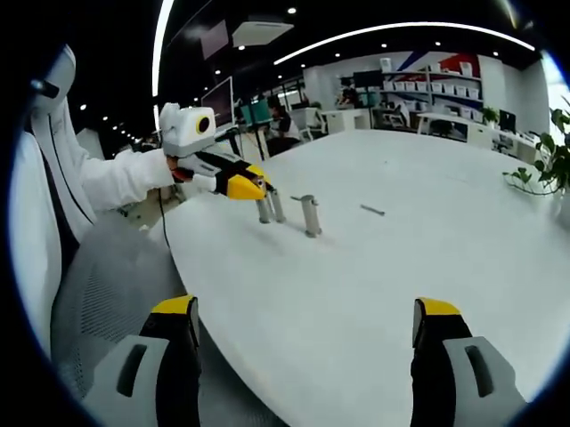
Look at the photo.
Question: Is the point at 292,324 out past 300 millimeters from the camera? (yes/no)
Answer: no

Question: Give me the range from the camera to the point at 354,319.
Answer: 168 millimeters

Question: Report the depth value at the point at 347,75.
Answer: 4147 millimeters

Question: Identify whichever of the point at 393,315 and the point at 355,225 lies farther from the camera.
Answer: the point at 355,225

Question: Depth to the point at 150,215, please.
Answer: 2550 millimeters

